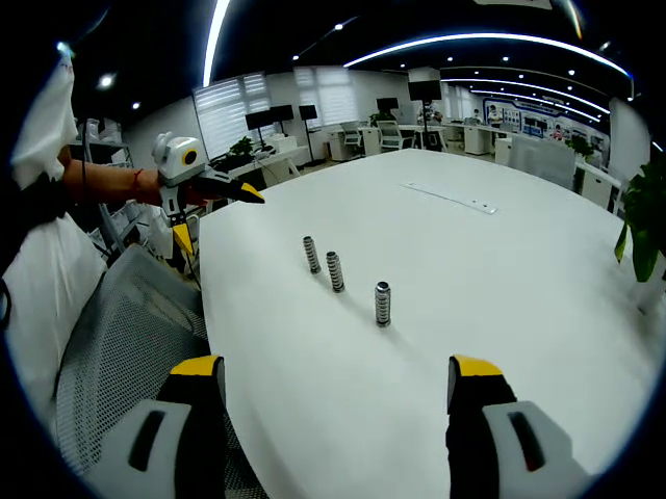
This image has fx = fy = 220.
Pixel x=248, y=213 has a depth from the camera of 63cm.
The photo places pixel x=418, y=296 at a depth of 26cm.
The estimated depth of pixel x=233, y=105 from the camera is 336cm.
For pixel x=194, y=351 versus pixel x=354, y=217, the deeper object is pixel x=354, y=217.
